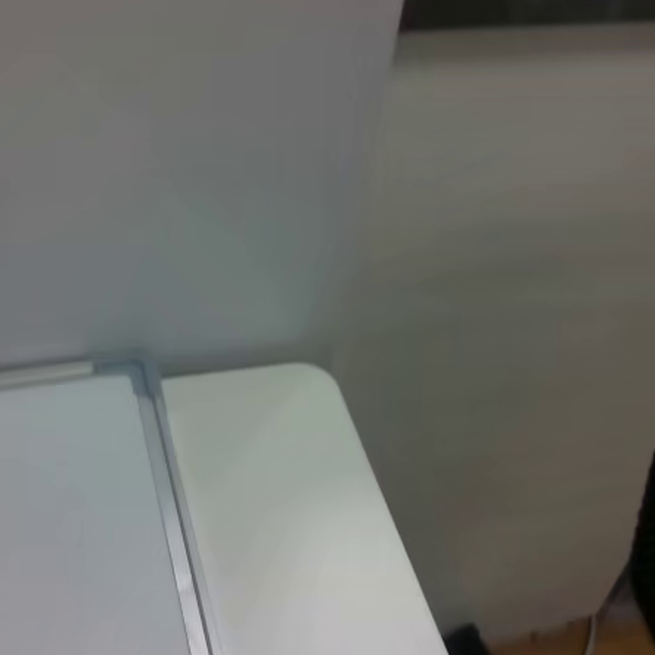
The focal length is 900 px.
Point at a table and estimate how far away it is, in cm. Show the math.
Pixel: (275, 520)
Edge pixels: (200, 549), (386, 505)
Apparent span = sqrt((386 - 200)^2 + (549 - 505)^2) = 191 px
Real span: about 13.1 cm
Distance = focal length * real span / apparent span = 900 * 13.1 / 191 = 61.7 cm
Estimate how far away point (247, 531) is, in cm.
58.7
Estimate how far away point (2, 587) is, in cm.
54.6
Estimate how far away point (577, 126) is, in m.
0.652
